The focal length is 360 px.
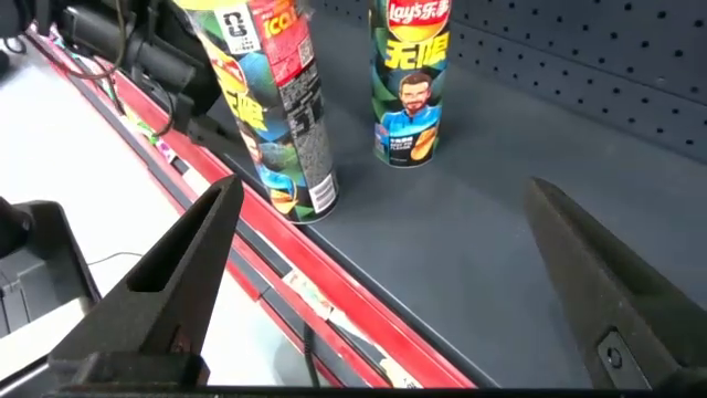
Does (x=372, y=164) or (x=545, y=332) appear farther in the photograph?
(x=372, y=164)

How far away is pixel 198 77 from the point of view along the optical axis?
32.3 cm

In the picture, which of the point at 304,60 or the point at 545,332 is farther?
the point at 545,332

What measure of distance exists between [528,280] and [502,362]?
67mm

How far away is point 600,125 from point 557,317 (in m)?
0.228

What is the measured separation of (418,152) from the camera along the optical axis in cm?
33.7

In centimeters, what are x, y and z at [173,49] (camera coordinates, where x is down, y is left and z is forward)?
(-13.7, 16.1, 32.7)

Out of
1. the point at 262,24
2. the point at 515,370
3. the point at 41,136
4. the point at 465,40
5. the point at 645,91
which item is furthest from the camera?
the point at 41,136

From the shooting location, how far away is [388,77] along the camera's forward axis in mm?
272

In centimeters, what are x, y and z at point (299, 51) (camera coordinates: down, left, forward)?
(-8.3, 2.9, 20.0)

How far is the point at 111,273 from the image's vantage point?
1387 mm

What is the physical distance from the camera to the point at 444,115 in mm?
395

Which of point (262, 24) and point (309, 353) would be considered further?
point (309, 353)

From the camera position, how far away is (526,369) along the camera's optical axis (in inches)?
9.27

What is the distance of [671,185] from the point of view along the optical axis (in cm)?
32.0

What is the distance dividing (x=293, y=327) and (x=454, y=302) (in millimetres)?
927

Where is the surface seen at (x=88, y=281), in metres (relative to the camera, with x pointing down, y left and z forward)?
(0.100, 0.327, 0.450)

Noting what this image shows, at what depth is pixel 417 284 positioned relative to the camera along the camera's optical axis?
0.278 meters

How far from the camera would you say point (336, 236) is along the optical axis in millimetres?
312

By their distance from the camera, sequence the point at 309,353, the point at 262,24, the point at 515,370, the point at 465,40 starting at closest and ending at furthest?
the point at 262,24 → the point at 515,370 → the point at 465,40 → the point at 309,353

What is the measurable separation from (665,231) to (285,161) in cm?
30.8

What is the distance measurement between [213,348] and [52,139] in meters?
1.516

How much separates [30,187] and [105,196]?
43.1 cm
